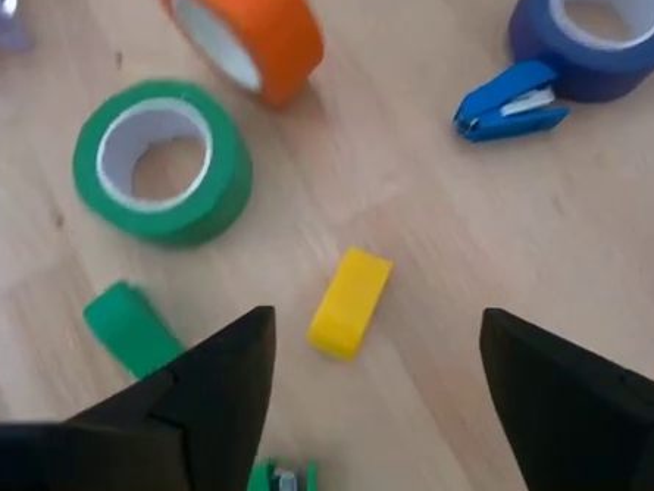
sensor-to-small blue stapler at pixel x=513, y=103 distance:
178 millimeters
viewer distance to the small yellow block-shaped stapler at pixel x=350, y=302:
163 millimeters
camera range gap point x=468, y=137 over point x=159, y=434:
132 millimeters
distance from camera to point x=133, y=187:
197 millimeters
measured depth of point x=44, y=397:
184 millimeters
camera range to point x=468, y=340:
176 millimeters
